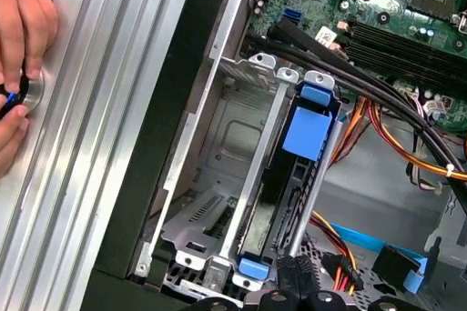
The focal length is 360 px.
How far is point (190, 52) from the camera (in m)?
0.190
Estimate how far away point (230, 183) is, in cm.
36.0
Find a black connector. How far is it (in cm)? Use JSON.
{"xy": [331, 262], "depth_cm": 20.7}
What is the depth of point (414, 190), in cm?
35.5
